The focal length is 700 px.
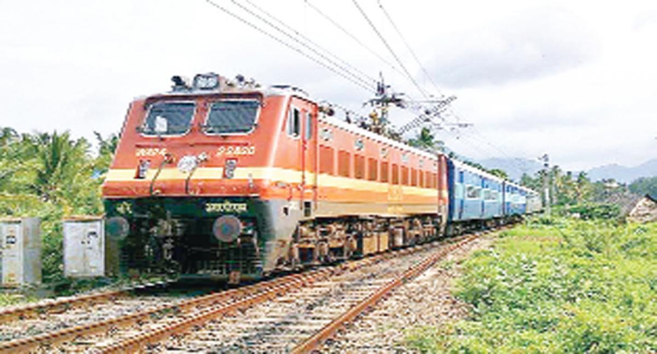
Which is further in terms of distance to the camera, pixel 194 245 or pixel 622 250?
pixel 622 250

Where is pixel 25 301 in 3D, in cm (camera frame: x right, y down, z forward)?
(-540, 221, 1241)

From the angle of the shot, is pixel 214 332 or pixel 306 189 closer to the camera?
pixel 214 332

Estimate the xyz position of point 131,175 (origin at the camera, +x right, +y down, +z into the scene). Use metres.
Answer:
(-3.33, -0.02, 11.76)

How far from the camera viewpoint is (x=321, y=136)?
13750 mm

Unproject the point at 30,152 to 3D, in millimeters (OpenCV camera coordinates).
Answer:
(-9795, -802, 22906)

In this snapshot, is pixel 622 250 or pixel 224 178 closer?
pixel 224 178

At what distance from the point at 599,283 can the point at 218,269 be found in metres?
6.30

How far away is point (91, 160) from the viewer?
76.3ft

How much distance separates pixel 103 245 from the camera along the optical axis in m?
14.0

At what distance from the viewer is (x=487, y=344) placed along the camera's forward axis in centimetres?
709

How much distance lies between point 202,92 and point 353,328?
5.81 m

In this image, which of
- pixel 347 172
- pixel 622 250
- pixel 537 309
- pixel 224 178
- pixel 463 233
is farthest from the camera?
pixel 463 233

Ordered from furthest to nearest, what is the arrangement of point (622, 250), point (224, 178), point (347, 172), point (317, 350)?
point (622, 250) > point (347, 172) > point (224, 178) > point (317, 350)

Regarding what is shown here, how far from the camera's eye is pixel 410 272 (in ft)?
46.0

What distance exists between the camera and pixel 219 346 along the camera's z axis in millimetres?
7445

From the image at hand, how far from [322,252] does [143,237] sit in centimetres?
408

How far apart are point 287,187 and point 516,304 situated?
439 centimetres

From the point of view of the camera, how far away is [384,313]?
9500mm

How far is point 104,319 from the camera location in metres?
9.08

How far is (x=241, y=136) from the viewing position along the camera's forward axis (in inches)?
464

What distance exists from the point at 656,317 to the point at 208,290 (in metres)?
7.08

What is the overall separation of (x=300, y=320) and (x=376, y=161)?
29.6 ft
